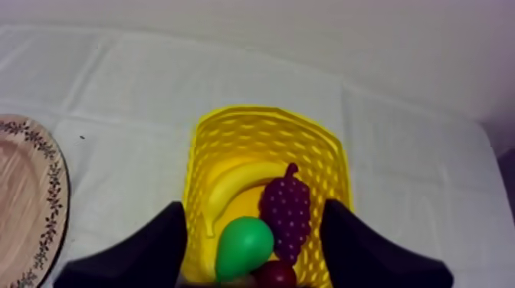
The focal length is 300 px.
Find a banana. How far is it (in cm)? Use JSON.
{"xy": [233, 184], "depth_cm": 35.8}
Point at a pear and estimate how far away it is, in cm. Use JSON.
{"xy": [244, 244], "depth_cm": 28.5}
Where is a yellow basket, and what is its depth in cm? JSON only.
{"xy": [229, 122], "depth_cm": 34.1}
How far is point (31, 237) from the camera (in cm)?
27.1
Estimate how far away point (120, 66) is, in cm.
44.2
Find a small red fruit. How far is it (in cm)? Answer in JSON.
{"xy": [276, 274], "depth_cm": 27.9}
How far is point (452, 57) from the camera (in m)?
0.500
